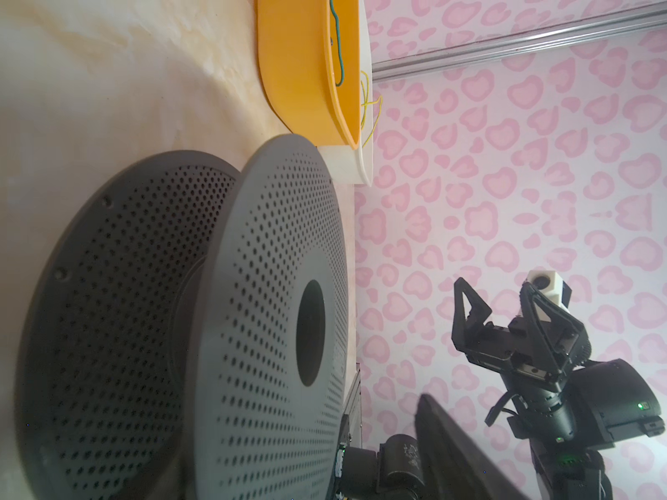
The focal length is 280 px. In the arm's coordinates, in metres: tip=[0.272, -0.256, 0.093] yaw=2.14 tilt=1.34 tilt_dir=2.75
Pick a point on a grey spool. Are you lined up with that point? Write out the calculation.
Grey spool: pixel (267, 346)
Where the gripper would land if lowered vertically: (263, 406)
Offset right in the picture ≈ 0.002 m
Offset up in the picture ≈ 0.019 m
Picture right, in the arm's axes = (cos(yaw), sin(yaw)) = (cos(2.14), sin(2.14)) = (-0.539, 0.842)
Picture up, in the arm's axes = (-sin(yaw), cos(yaw)) = (-0.842, -0.539)
Move = offset right × picture right + offset up × picture up = 0.002 × (-0.539, 0.842) + 0.019 × (-0.842, -0.539) = (-0.017, -0.009) m
Target = tip + move = (0.272, -0.256) + (-0.017, -0.009) = (0.255, -0.265) m
Distance to move = √((-0.017)² + (-0.009)²) = 0.019 m
Lined up (within 0.02 m)? 0.019 < 0.02, so yes
